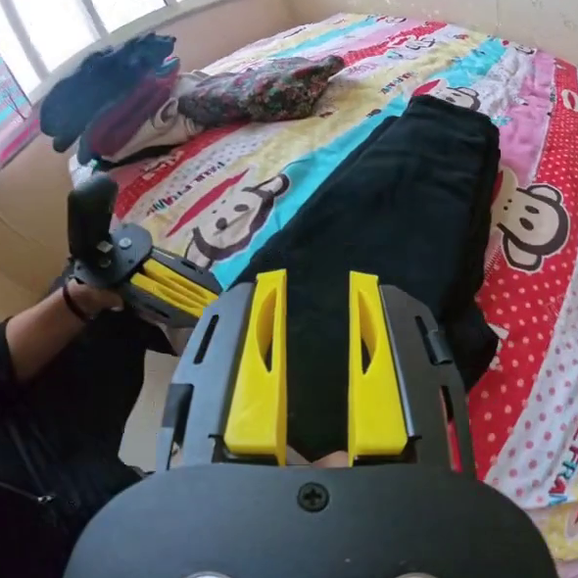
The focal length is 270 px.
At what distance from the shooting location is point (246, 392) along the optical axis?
0.071 m

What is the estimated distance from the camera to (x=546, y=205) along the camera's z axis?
28.5 centimetres

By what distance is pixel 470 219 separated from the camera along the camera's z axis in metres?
0.247

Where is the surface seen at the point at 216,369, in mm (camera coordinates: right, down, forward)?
(-22, 24, 78)

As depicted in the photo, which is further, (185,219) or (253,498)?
(185,219)

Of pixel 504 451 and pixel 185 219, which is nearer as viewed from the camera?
pixel 504 451

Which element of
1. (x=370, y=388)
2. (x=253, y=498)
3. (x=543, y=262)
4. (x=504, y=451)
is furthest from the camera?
(x=543, y=262)

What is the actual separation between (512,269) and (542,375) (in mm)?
133

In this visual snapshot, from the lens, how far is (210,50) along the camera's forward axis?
1.133 meters

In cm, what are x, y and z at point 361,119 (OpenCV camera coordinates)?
(13.8, -33.3, 46.2)

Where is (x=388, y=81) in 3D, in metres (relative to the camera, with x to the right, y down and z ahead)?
(0.230, -0.500, 0.518)

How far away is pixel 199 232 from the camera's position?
0.386 m

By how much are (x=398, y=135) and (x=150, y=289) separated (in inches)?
13.60

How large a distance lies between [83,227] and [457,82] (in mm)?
826

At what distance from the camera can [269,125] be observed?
0.511m

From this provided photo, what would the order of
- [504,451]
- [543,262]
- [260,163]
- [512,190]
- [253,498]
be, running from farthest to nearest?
[260,163], [512,190], [543,262], [504,451], [253,498]

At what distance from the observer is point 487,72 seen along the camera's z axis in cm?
52.2

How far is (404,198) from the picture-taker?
267 millimetres

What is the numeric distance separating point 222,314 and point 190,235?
330 millimetres

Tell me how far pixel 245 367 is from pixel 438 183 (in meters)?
0.298

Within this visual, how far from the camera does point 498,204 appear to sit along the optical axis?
310 millimetres

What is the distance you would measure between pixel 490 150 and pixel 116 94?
2.294 ft

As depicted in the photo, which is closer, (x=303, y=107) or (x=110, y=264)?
(x=110, y=264)
